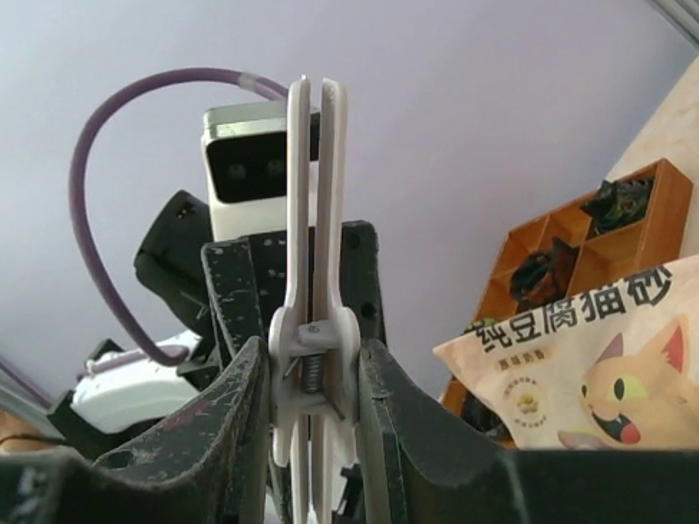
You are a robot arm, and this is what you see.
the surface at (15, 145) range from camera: 72.8 cm
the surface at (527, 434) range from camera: 42.6 cm
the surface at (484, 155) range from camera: 83.1 cm
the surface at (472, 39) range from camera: 80.0 cm
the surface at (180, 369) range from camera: 40.7 cm
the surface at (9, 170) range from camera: 73.2 cm
